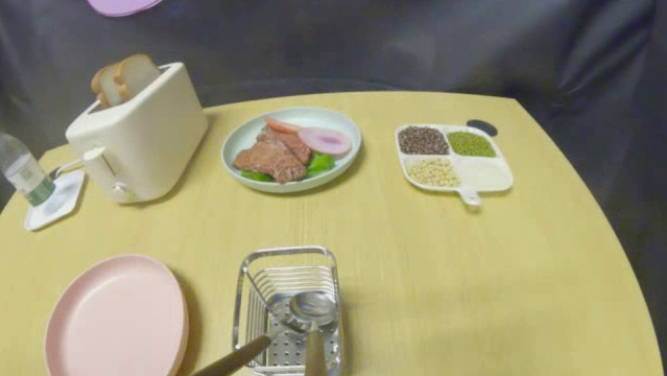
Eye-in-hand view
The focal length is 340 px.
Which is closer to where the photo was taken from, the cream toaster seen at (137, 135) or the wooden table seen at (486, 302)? wooden table
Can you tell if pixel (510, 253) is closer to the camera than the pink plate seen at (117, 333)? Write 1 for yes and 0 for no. 0
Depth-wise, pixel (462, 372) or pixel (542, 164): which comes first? pixel (462, 372)
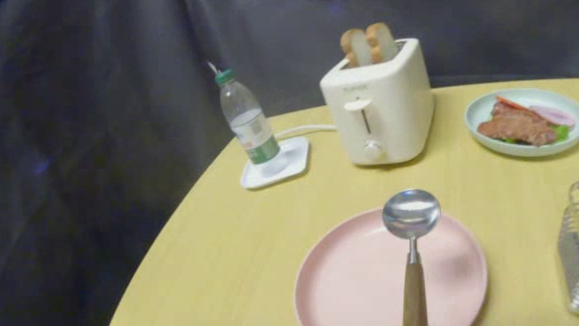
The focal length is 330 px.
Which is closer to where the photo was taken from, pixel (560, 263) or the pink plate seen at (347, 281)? pixel (560, 263)
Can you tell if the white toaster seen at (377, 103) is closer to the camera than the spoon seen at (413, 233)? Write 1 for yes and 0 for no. 0
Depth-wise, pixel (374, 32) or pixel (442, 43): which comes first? pixel (374, 32)
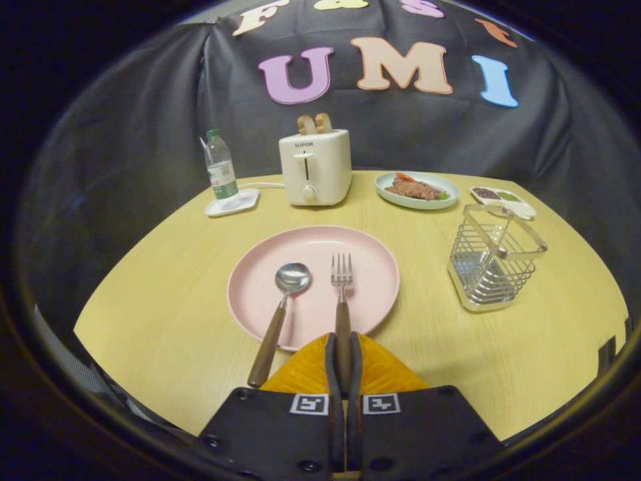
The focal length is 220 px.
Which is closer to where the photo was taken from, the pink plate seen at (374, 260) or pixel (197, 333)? pixel (197, 333)
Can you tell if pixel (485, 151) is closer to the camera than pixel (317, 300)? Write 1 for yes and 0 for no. 0
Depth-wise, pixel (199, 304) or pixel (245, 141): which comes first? pixel (199, 304)
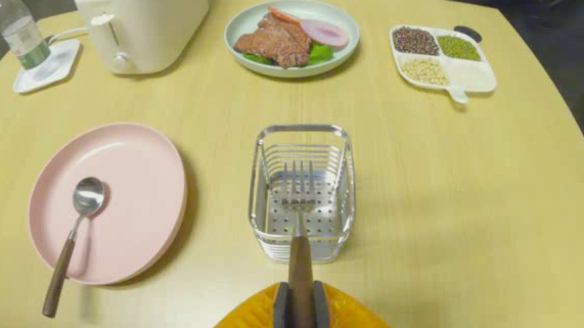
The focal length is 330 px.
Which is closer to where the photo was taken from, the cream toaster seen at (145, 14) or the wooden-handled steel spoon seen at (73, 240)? wooden-handled steel spoon
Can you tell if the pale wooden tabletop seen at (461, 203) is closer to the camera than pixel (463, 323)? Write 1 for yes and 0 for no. 0
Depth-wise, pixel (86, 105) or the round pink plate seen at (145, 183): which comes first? round pink plate seen at (145, 183)
